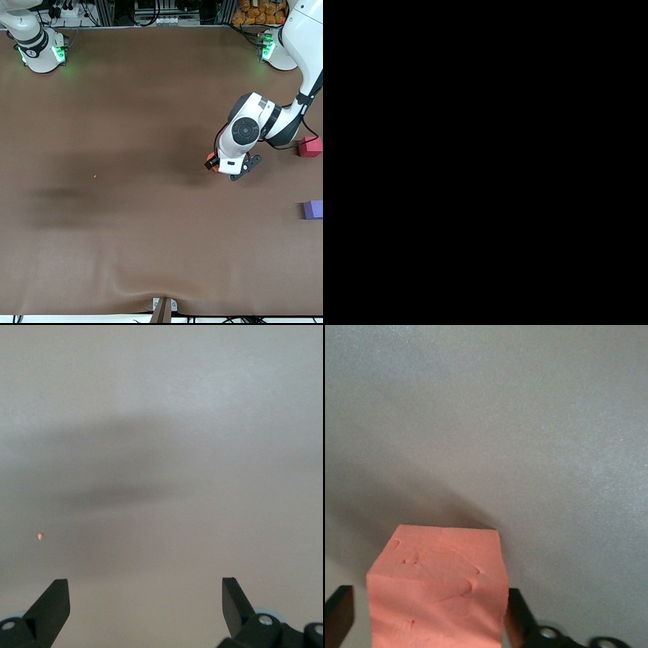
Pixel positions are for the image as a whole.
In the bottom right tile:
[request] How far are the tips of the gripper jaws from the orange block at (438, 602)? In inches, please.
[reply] 2.1 in.
